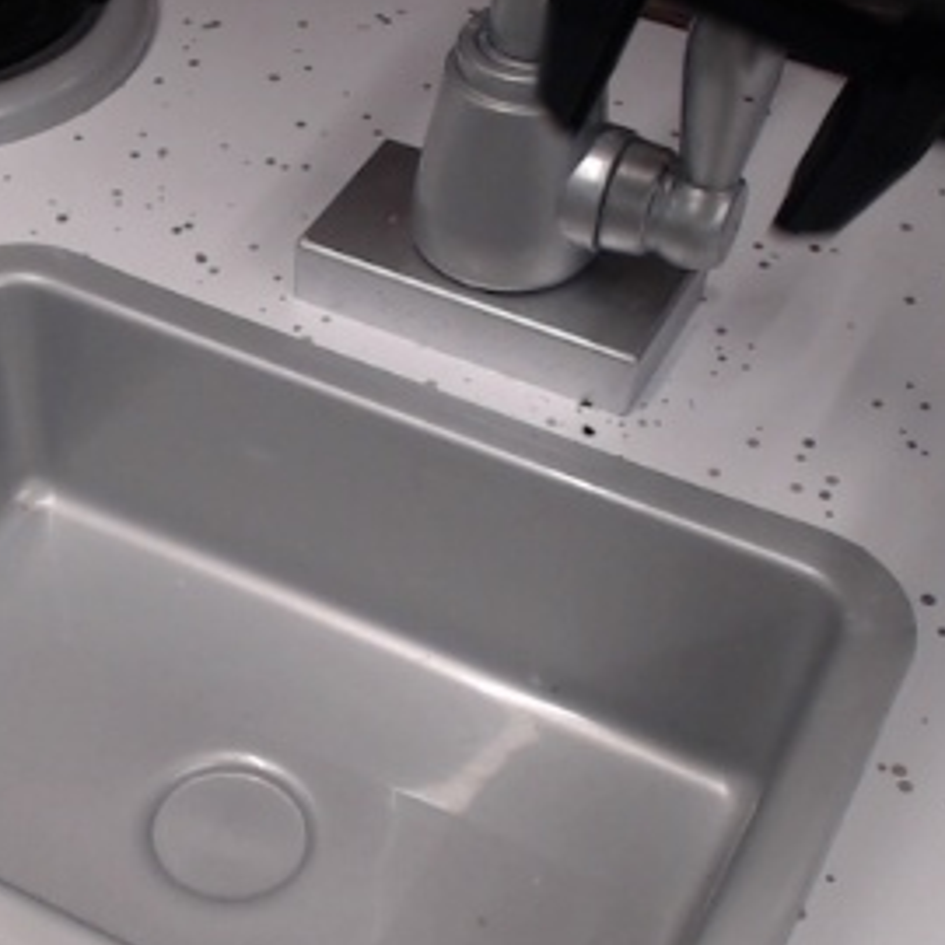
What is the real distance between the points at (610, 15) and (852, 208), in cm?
6.4
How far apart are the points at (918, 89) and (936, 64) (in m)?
0.006
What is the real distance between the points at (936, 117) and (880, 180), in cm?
2.1
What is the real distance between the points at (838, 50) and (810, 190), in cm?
3.4
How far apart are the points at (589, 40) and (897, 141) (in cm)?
6.3
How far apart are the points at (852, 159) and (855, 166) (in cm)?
0.2
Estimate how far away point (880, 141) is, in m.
0.413
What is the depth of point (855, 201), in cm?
42.8
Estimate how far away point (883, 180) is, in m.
0.420
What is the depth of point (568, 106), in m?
0.440
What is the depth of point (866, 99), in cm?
41.6
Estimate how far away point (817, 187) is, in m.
0.429
